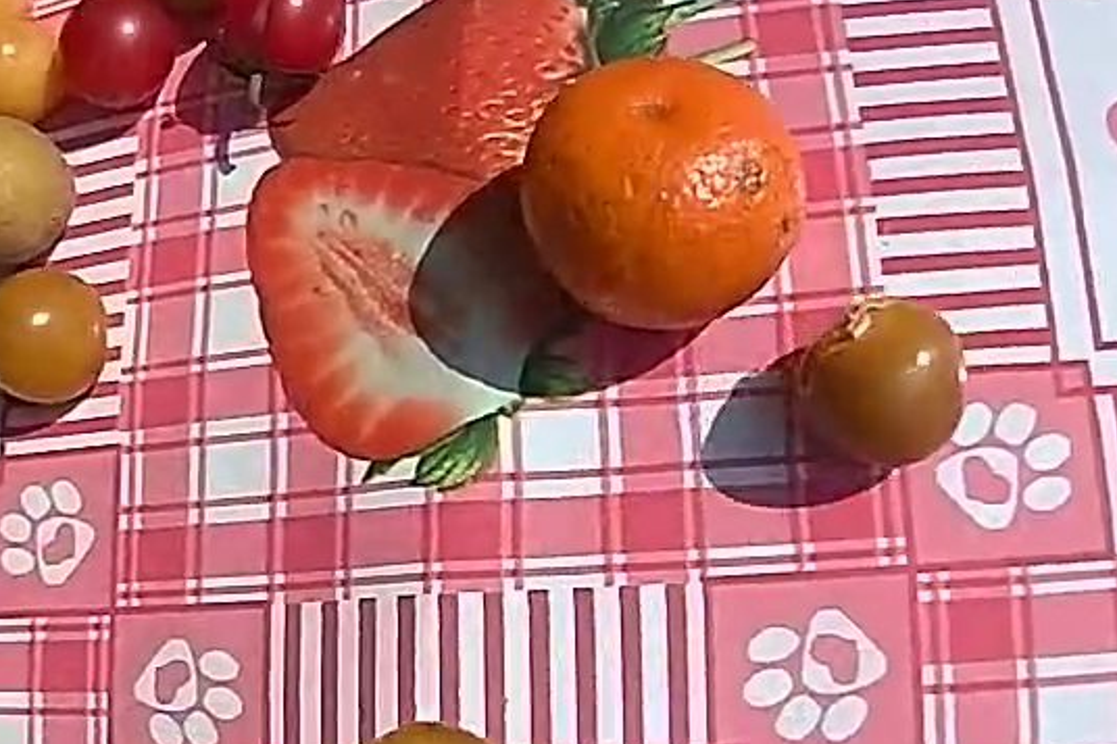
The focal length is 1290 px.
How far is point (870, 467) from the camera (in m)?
0.176
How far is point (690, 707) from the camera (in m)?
0.179
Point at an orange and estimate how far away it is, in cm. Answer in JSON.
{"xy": [663, 190], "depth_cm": 15.8}
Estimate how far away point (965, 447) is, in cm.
17.2
